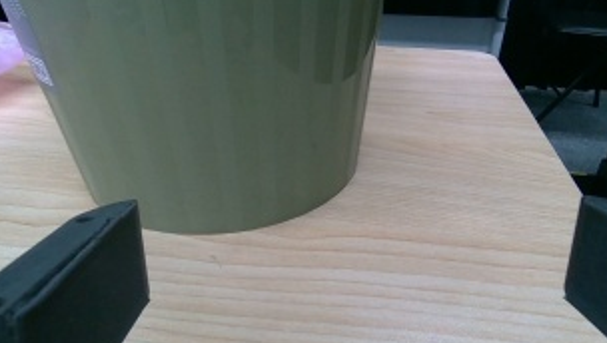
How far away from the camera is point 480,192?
24.0cm

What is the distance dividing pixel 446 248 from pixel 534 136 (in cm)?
15.0

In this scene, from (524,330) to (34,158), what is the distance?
28.4 centimetres

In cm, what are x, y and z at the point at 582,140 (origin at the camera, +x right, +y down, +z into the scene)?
(113.0, -12.5, 171.9)

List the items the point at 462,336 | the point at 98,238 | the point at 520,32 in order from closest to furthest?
the point at 98,238 → the point at 462,336 → the point at 520,32

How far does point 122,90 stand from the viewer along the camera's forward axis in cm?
16.7

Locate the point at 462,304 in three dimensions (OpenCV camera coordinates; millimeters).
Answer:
(64, 53, 171)

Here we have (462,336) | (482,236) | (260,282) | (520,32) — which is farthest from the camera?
(520,32)

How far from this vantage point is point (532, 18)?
78.93 inches

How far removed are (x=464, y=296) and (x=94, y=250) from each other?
0.483 ft

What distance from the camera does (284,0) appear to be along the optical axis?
0.511ft

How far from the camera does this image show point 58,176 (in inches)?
10.08

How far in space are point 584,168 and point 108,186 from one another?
5.689 feet

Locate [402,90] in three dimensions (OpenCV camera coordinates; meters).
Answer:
(0.086, -0.070, 0.376)

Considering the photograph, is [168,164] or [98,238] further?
[168,164]

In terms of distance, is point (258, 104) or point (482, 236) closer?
point (258, 104)

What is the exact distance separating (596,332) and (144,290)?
162 millimetres

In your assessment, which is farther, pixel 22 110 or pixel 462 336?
pixel 22 110

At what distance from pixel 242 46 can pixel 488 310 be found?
13.8 centimetres

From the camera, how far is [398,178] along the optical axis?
25.3 centimetres

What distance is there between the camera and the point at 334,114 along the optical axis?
0.662 feet

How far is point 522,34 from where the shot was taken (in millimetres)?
2042

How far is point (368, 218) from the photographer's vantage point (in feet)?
0.72
